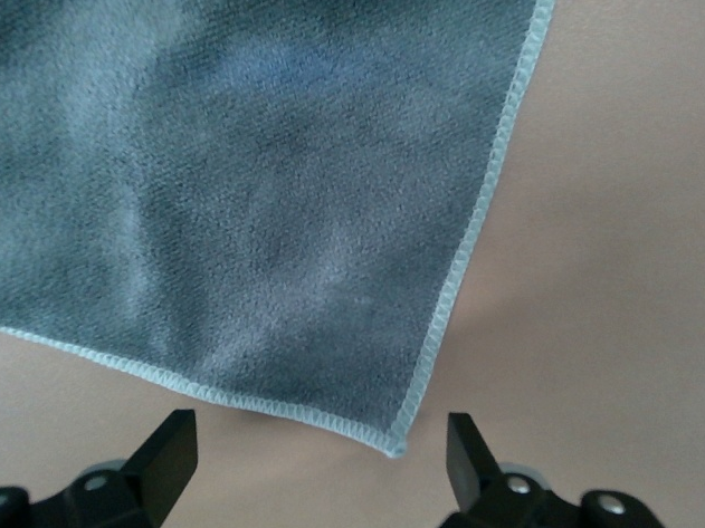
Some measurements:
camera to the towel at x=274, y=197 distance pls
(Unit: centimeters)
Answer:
15.0 centimeters
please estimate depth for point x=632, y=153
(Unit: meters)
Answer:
0.151 meters
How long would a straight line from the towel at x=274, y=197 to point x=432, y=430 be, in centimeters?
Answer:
10.8 centimeters
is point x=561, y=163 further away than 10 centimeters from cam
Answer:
yes
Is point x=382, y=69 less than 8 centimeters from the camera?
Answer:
no
